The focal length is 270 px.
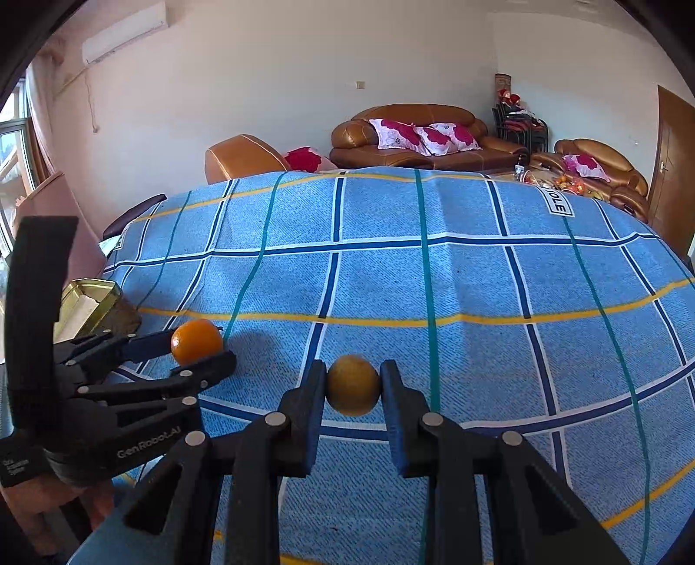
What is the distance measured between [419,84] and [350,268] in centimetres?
325.0

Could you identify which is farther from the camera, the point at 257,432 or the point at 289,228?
the point at 289,228

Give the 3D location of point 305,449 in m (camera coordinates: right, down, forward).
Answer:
(-0.013, 0.043, 0.067)

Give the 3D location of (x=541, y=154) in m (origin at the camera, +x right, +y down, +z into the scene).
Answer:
(2.150, -1.636, 2.103)

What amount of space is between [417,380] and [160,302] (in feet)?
0.889

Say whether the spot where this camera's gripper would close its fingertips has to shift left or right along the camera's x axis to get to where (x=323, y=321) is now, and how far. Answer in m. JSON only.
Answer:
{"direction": "left", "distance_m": 0.021}

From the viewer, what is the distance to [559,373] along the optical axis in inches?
5.09

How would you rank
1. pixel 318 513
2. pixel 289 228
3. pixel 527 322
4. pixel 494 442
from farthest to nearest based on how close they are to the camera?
pixel 289 228
pixel 527 322
pixel 318 513
pixel 494 442

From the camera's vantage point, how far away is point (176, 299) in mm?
240

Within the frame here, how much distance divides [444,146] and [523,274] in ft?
7.800

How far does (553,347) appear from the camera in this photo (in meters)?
0.143

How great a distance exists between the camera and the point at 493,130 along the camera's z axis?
2887 millimetres

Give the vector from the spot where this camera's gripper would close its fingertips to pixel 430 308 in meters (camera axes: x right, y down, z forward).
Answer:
(0.057, -0.030, 0.057)

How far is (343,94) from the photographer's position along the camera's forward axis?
2.046 meters

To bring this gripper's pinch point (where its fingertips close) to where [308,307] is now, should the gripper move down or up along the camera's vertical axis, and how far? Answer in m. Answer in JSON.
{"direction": "up", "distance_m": 0.030}

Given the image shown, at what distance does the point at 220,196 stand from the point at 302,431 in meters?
0.318

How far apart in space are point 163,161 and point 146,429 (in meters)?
2.541

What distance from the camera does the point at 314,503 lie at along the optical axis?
10.2cm

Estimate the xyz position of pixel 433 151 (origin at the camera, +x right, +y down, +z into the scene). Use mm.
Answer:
(715, -1284, 1975)

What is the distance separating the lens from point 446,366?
0.494ft

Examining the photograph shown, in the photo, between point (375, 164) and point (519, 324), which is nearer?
point (519, 324)

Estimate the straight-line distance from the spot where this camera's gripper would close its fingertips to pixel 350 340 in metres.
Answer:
0.049

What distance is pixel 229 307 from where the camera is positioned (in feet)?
0.708

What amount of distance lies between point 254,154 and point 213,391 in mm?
1219

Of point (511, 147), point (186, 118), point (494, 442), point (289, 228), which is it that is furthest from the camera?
point (511, 147)

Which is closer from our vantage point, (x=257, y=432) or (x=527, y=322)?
(x=257, y=432)

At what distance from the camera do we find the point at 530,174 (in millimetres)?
1279
